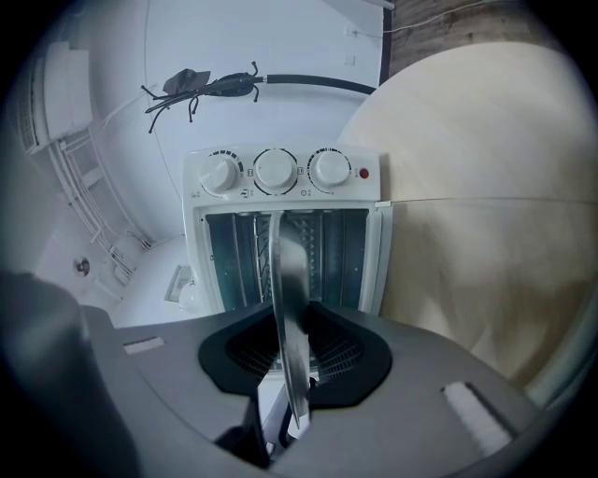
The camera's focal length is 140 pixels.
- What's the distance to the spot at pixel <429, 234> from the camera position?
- ~114 mm.
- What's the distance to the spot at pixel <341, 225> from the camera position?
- ~229 mm.
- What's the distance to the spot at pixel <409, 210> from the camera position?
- ~139 mm.
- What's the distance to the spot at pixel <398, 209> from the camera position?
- ~157 mm.
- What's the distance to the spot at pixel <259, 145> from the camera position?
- ~137 mm.
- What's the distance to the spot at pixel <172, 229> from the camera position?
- ~1516 mm.
